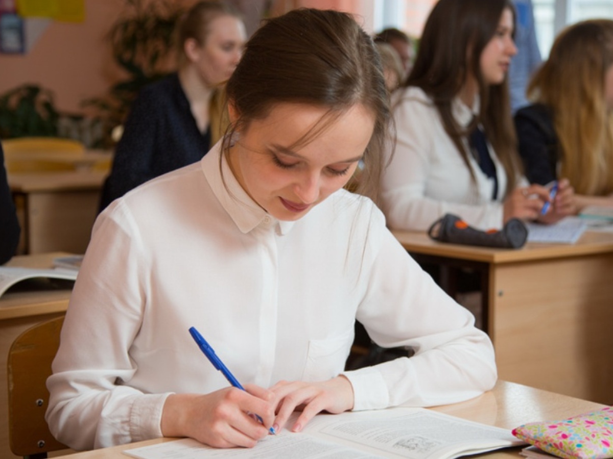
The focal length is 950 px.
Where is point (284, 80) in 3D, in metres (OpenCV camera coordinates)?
(-0.03, -0.18, 1.17)

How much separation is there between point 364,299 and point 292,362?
158 mm

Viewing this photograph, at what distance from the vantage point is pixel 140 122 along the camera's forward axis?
10.2ft

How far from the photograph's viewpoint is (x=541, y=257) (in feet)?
7.77

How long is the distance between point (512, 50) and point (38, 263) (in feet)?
5.35

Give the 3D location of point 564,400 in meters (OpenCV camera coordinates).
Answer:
(0.35, 0.23, 1.27)

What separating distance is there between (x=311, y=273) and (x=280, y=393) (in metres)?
0.29

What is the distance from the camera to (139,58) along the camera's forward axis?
6.90 meters

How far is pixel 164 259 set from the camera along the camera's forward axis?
1.28 meters

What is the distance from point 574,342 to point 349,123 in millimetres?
1603

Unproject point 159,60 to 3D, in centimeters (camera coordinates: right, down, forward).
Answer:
(-107, -123, 689)

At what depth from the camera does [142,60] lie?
22.7 ft

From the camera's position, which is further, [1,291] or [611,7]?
[611,7]

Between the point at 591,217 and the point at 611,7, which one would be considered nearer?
the point at 591,217

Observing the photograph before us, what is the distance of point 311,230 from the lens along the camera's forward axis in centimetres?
139

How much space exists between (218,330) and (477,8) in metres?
1.97

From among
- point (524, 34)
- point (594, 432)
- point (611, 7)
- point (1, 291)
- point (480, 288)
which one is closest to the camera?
point (594, 432)

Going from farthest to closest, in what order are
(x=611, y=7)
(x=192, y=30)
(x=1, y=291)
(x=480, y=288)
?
(x=611, y=7)
(x=192, y=30)
(x=480, y=288)
(x=1, y=291)

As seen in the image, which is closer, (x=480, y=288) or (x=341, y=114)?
(x=341, y=114)

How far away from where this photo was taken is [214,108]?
323 cm

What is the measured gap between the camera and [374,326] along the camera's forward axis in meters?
1.46

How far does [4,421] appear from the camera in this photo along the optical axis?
183 centimetres

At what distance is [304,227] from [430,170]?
163cm
